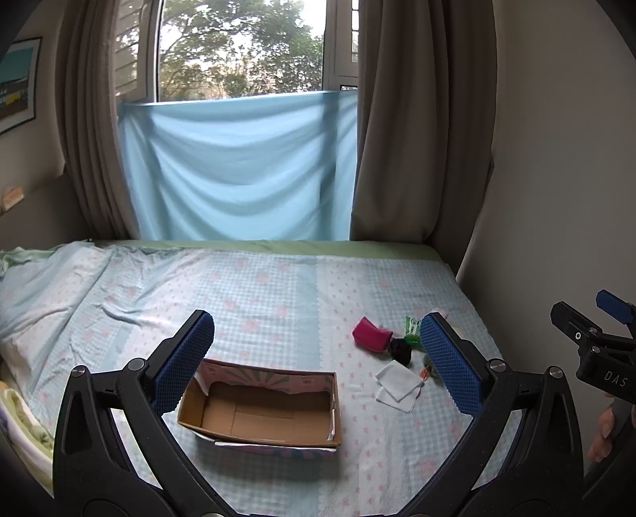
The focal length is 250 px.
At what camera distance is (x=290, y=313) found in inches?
28.21

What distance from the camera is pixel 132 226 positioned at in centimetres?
104.0

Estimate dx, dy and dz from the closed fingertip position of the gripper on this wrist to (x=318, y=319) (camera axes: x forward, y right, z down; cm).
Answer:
(57.0, 0.2, 18.9)

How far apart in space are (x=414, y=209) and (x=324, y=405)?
0.791 metres

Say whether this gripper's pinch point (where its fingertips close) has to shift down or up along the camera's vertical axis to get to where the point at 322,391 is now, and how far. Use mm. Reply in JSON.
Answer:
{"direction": "down", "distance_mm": 313}

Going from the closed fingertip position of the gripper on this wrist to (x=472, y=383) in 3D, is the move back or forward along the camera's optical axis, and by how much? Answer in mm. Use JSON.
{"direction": "back", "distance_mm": 67}

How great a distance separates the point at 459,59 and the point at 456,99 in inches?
6.93

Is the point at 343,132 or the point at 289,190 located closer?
the point at 343,132

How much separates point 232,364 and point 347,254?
2.044ft

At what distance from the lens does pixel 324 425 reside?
16.99 inches

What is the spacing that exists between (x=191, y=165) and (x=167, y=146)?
0.174 m

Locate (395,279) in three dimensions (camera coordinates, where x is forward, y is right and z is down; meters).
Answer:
(0.842, 0.275, 0.126)

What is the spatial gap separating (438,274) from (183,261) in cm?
100.9

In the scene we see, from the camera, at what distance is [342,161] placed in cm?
109.1

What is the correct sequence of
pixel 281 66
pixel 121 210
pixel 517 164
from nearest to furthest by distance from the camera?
pixel 517 164 < pixel 281 66 < pixel 121 210

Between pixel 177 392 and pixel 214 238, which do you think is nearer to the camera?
pixel 177 392

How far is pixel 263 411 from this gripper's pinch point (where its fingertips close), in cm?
48.8

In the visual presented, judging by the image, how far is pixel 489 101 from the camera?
0.669m

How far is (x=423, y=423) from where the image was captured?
16.39 inches

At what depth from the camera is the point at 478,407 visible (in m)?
0.056

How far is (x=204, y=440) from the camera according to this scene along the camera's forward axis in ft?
1.195

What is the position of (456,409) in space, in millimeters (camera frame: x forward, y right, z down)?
(427, 337, 406)

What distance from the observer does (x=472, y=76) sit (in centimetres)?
64.7

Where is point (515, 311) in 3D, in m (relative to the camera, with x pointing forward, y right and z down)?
(0.647, 0.711, 0.242)

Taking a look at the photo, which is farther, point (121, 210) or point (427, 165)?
point (121, 210)

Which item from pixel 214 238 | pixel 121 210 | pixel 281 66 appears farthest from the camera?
pixel 214 238

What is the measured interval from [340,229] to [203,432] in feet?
3.537
